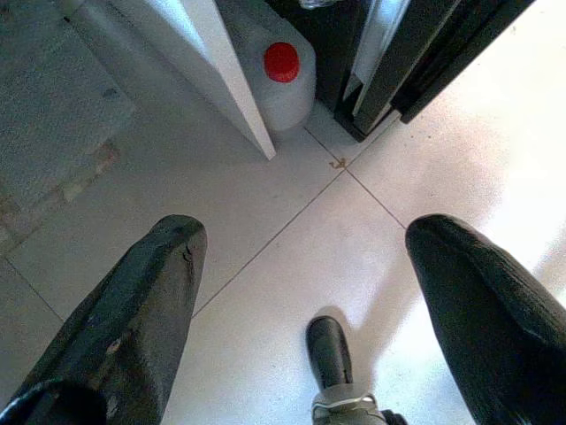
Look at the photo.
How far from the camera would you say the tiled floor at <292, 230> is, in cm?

65.4 centimetres

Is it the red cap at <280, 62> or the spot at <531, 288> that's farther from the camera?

the red cap at <280, 62>

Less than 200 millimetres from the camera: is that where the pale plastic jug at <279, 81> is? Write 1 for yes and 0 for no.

0

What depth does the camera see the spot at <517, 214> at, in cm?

63.3 centimetres

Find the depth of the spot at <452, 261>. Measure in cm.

8.1 centimetres

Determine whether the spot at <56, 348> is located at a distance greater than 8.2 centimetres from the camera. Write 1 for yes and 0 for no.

0

